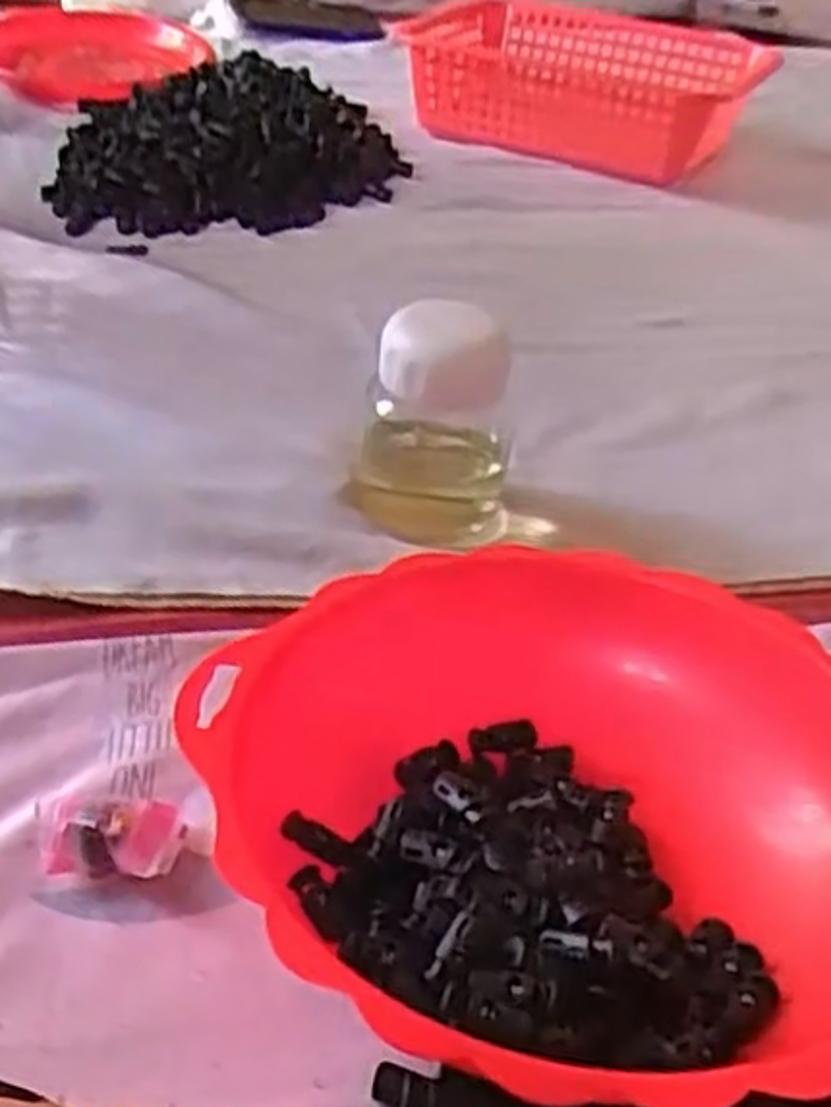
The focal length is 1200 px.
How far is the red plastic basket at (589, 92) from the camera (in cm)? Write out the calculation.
Edge pixels: (396, 34), (753, 95)
Real size ~ 33.1 cm
Size in the image = sqrt((753 - 396)**2 + (95 - 34)**2) = 362 px
Depth = focal length * real size / size in the image = 1200 * 33.1 / 362 = 109.7 cm
